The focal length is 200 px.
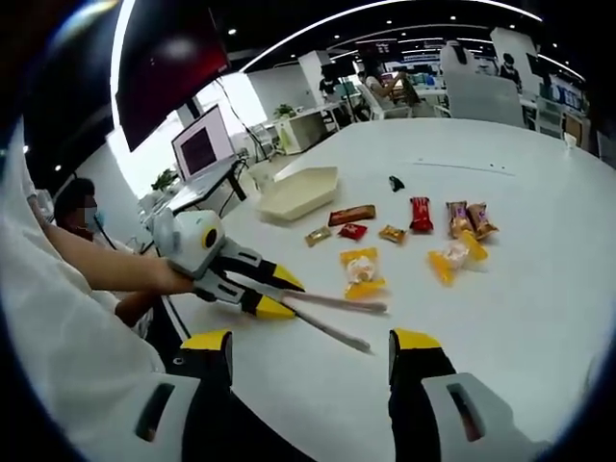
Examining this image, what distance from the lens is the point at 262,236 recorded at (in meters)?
0.419

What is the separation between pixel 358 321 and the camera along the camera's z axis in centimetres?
20.9

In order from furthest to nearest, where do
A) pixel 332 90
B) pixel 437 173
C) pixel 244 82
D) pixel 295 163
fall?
pixel 244 82, pixel 332 90, pixel 295 163, pixel 437 173

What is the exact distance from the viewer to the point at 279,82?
455.0 centimetres

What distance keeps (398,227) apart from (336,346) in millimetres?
200

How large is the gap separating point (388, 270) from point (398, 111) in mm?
2039

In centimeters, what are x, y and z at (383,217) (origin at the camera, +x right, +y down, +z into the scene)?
(12.3, -3.6, 32.9)

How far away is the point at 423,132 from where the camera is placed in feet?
2.001

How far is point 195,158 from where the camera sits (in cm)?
72.0

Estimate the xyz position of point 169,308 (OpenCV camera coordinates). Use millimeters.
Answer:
(-304, 152, 341)

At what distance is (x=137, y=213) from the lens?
2.623 meters

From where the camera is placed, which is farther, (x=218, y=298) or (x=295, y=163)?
(x=295, y=163)

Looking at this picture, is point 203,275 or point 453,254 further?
point 203,275

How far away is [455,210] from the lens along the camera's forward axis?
0.837 feet

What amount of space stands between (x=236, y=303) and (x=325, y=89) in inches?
183.70

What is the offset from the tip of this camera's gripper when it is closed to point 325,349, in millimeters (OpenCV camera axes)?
(4, 66, 69)

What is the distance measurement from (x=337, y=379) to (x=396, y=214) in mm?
268

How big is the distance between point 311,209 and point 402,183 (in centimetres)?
19.5

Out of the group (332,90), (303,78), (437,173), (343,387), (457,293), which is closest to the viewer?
(343,387)

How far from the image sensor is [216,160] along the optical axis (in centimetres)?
70.0

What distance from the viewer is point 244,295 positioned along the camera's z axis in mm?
231

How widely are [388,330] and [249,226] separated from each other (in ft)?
1.267

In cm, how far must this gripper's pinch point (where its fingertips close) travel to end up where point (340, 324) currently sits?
10.0

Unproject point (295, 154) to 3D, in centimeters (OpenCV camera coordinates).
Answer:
(-30.7, -167.7, 383.3)

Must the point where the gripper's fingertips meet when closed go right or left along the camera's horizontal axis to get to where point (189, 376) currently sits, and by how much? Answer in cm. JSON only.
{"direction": "left", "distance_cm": 5.8}

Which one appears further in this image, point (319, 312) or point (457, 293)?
point (319, 312)

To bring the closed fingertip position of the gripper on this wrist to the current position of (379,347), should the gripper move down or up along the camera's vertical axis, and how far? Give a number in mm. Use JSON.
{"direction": "down", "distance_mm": 56}
